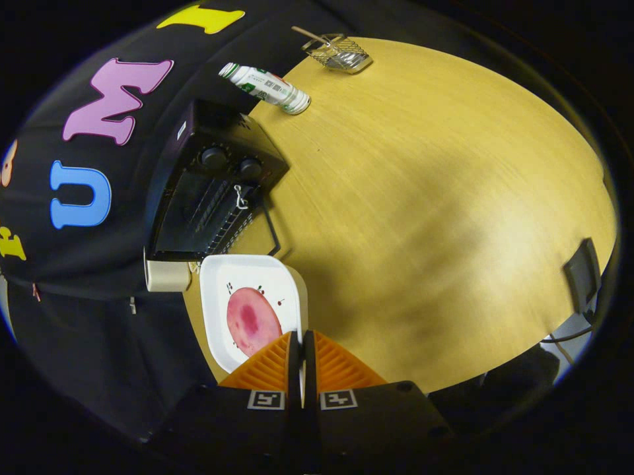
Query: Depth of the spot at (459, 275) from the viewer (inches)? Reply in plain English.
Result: Maybe 7.9 in.
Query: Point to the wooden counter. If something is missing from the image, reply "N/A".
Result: (439, 218)
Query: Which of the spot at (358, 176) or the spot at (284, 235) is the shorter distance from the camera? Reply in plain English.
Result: Going with the spot at (358, 176).
